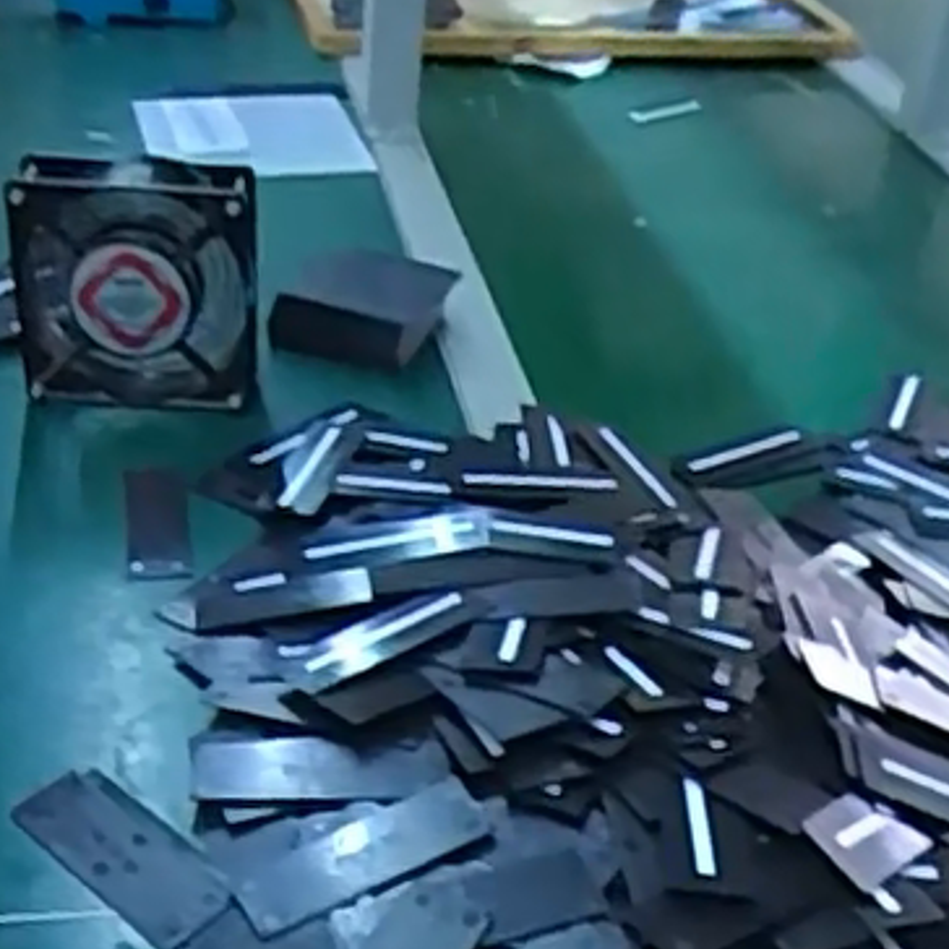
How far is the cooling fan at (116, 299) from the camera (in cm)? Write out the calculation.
Edge pixels: (130, 158), (130, 409)
Real span ≈ 13.0 cm
Apparent span = 409 - 158 = 251 px
Focal length ≈ 1500 px
Depth = focal length × real span / apparent span = 1500 × 13.0 / 251 = 77.7 cm
